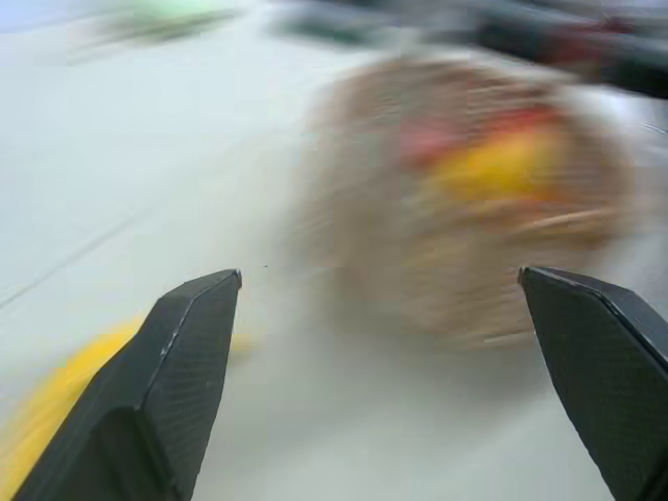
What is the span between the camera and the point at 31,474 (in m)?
0.051

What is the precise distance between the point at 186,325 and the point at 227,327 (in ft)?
0.069

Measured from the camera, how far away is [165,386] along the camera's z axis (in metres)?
0.061

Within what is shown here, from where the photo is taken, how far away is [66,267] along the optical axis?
9.47 inches

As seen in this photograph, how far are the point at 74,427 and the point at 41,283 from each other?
22.0cm

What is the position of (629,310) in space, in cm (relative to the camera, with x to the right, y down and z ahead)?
(4.9, 1.0, 6.8)

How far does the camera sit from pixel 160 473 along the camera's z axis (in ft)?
0.200

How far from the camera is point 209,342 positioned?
3.05 inches

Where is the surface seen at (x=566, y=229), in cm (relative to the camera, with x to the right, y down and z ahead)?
(10.4, -1.0, 18.2)

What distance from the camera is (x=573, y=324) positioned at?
79 mm

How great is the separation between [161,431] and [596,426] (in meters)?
0.074

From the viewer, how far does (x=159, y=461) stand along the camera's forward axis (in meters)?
0.060

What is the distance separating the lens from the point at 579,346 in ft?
0.254

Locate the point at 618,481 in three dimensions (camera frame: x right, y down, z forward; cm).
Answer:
(4.7, 3.8, 6.7)

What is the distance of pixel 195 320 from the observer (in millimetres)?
72
